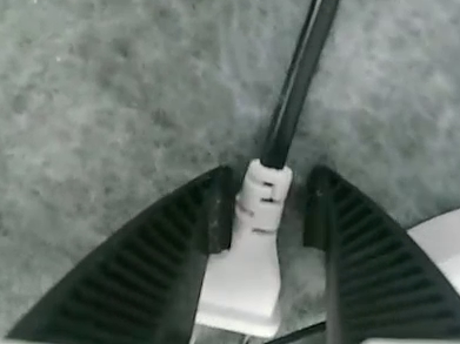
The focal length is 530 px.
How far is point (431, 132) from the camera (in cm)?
11.6
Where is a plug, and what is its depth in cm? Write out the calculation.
Pixel: (246, 272)
Edge pixels: (234, 331), (270, 169)
Span in pixels = √((270 - 234)² + (331 - 169)²) = 166 px
Actual span ≈ 3.9 cm
Depth = focal length × actual span / span in pixels = 530 × 3.9 / 166 = 12.5 cm
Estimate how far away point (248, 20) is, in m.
0.109
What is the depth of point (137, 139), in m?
0.118
